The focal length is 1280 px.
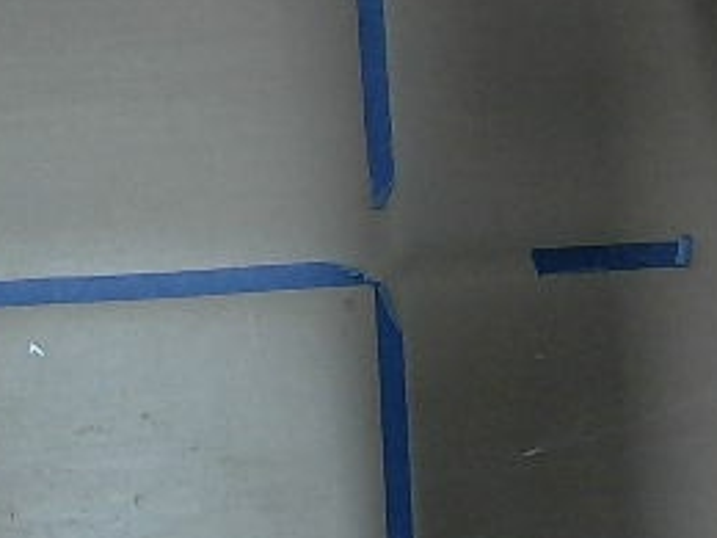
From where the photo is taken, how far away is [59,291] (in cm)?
49.1

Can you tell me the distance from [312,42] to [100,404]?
0.16m

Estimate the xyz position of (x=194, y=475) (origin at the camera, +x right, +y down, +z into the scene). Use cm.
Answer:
(-6.4, 8.0, 50.4)

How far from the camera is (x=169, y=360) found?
0.50 metres

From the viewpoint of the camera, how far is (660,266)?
1.621 ft

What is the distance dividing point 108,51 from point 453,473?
0.21 meters

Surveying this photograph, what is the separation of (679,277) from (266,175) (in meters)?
0.16

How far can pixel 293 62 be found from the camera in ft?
1.57

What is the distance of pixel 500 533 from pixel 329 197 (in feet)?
0.48

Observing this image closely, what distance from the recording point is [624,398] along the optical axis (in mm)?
502

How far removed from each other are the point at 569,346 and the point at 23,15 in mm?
244

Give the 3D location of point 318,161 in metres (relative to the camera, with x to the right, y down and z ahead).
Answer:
(-0.015, -0.041, 0.485)

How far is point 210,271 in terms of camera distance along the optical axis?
491 millimetres

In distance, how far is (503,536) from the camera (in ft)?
1.67

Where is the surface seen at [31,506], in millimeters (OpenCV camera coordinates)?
(-128, 92, 504)

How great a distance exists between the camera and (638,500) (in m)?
0.51

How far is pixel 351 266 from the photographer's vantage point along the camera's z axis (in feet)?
1.61

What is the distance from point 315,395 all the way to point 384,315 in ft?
0.14
